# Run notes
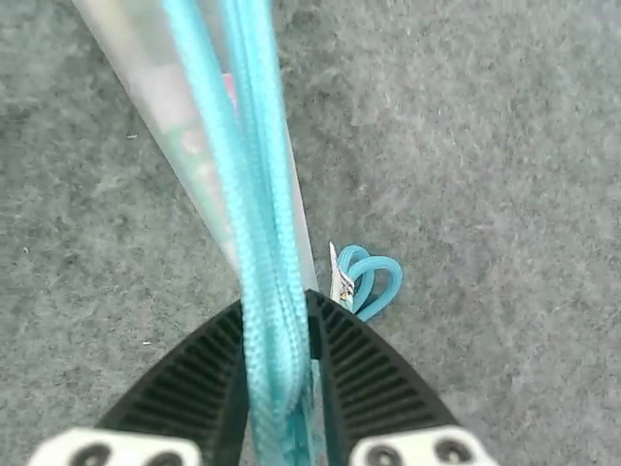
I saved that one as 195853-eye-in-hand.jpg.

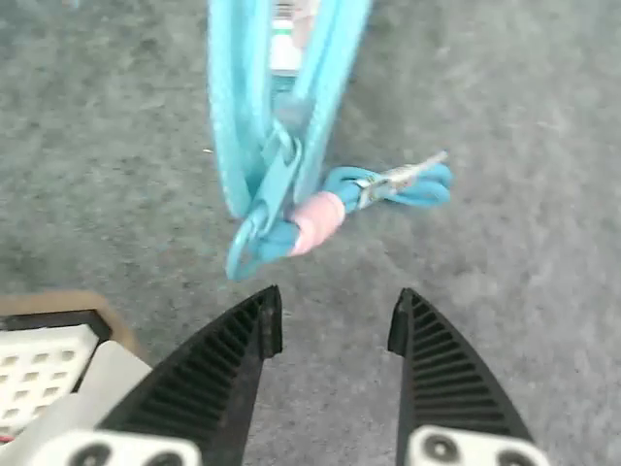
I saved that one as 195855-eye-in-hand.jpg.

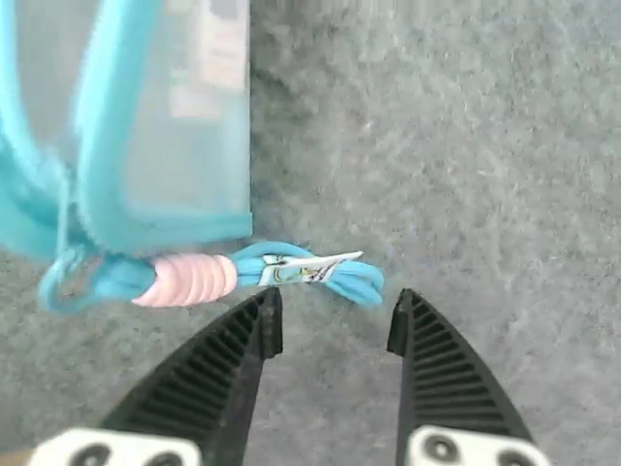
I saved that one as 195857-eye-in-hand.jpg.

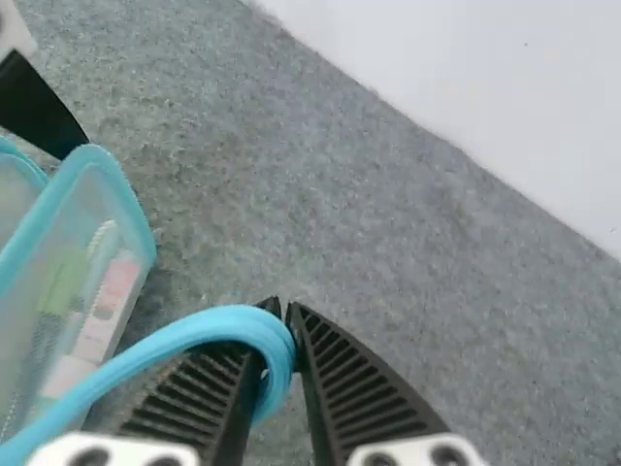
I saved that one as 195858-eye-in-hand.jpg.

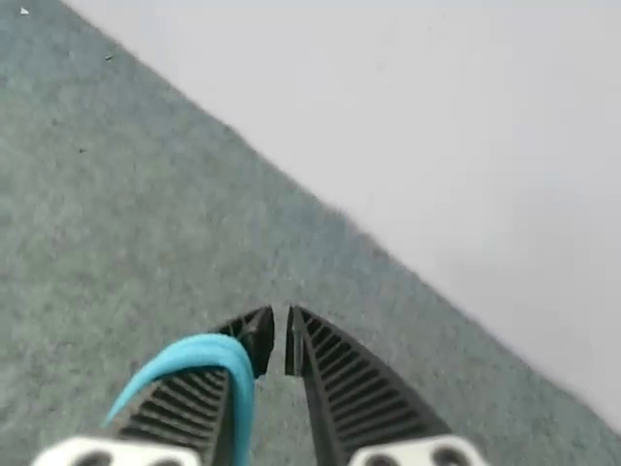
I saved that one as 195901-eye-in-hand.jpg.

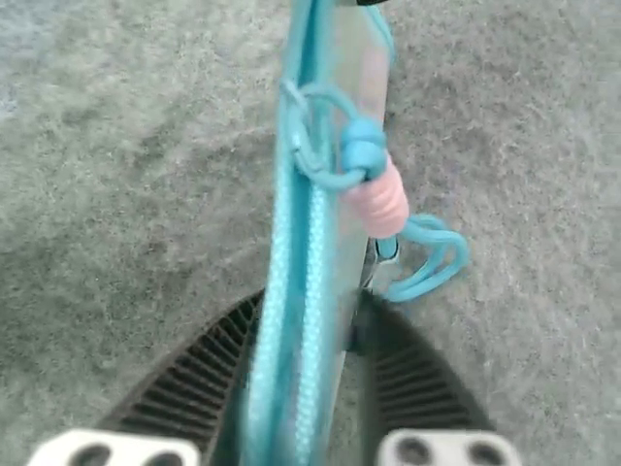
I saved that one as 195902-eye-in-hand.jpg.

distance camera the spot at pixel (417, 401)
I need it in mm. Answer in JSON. {"estimate_mm": 89}
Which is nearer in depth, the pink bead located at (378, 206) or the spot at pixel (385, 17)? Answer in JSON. {"estimate": "pink bead located at (378, 206)"}
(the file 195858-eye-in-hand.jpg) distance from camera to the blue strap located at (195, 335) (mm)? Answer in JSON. {"estimate_mm": 106}
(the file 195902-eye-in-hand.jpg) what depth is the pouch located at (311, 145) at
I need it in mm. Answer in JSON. {"estimate_mm": 111}
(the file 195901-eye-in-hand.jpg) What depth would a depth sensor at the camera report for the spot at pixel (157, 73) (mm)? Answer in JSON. {"estimate_mm": 446}
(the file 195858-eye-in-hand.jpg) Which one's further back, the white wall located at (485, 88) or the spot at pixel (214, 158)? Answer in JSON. {"estimate": "white wall located at (485, 88)"}
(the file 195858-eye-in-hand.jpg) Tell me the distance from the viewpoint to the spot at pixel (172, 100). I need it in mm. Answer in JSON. {"estimate_mm": 376}
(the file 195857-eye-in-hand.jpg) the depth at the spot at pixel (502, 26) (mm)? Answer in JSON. {"estimate_mm": 247}
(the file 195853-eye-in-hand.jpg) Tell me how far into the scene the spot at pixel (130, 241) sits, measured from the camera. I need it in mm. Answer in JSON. {"estimate_mm": 191}
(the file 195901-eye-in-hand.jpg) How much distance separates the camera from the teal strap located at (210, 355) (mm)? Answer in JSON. {"estimate_mm": 101}
